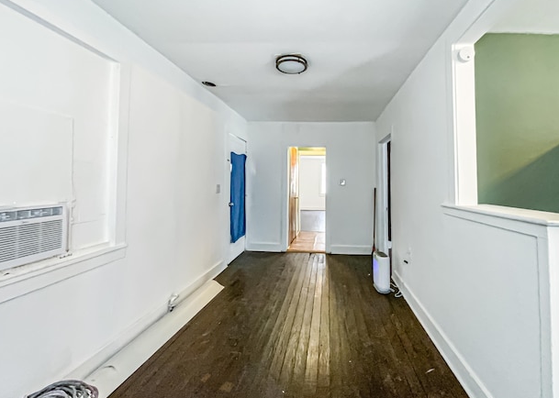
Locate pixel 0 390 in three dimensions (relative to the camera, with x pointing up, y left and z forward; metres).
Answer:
(-0.87, 1.28, 1.27)

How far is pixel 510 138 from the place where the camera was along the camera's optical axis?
2291 millimetres

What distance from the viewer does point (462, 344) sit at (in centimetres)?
183

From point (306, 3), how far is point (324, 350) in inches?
92.2

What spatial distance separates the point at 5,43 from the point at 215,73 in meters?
1.81

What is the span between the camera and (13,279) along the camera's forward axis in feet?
4.28

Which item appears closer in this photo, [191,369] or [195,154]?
[191,369]

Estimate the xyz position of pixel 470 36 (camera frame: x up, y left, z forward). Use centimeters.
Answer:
(103, -120, 184)

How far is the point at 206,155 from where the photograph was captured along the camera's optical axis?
11.1 ft

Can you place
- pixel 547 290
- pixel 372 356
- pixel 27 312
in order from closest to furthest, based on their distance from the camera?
pixel 547 290, pixel 27 312, pixel 372 356

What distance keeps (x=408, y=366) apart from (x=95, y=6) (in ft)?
10.1

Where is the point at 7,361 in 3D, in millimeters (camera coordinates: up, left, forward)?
(-761, 1269, 1298)

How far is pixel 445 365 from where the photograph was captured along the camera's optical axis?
1931mm

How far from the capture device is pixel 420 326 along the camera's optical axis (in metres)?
2.49

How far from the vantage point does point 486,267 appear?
1586 millimetres

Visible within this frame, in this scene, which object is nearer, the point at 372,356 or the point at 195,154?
the point at 372,356

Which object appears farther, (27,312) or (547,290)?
(27,312)

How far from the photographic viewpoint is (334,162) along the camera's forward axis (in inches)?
202

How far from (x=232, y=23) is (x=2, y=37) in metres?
1.27

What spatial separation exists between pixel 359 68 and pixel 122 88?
205cm

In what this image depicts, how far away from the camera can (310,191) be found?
40.3 feet

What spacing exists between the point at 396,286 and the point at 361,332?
130 cm

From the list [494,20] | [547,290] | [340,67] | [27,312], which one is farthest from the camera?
[340,67]
